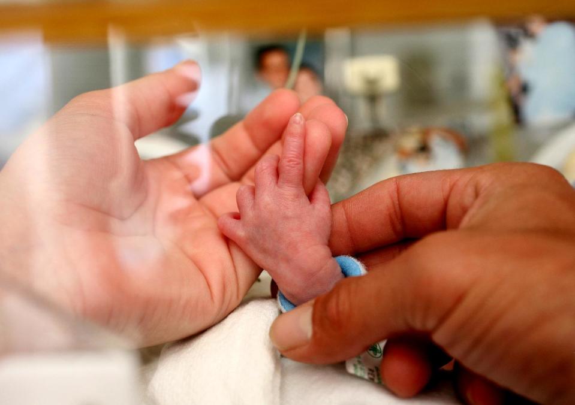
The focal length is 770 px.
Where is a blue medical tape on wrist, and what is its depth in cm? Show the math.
Pixel: (346, 270)
Endpoints: (279, 305), (360, 261)
Size in the image = √((360 − 279)² + (305 − 261)²) = 92 px
True size ≈ 3.0 cm
Depth = focal length × true size ÷ size in the image = 770 × 3.0 ÷ 92 = 25.1 cm
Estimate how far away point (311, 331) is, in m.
0.222
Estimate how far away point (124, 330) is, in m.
0.226
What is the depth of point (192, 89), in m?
0.295
